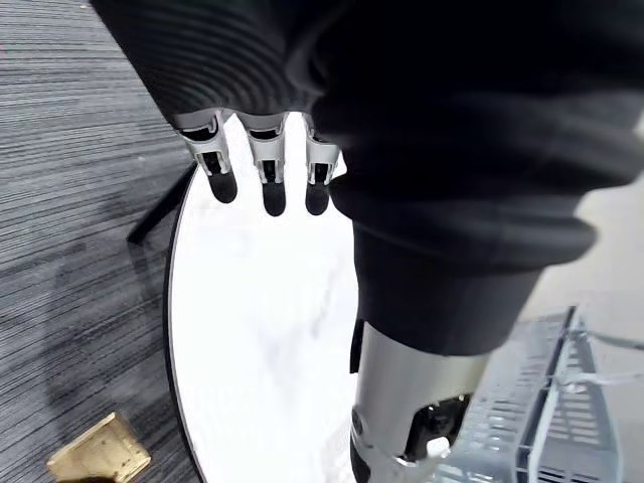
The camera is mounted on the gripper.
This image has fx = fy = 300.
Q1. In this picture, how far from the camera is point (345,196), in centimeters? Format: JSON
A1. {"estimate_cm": 6.5}

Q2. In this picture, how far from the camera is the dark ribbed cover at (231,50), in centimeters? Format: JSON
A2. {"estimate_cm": 6.6}

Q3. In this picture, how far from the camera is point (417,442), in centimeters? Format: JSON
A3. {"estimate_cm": 7.2}

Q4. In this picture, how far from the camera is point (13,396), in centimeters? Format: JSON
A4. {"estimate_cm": 44.8}

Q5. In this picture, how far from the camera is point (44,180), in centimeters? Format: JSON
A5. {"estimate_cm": 51.6}

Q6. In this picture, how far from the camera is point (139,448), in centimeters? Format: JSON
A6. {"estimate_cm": 53.6}

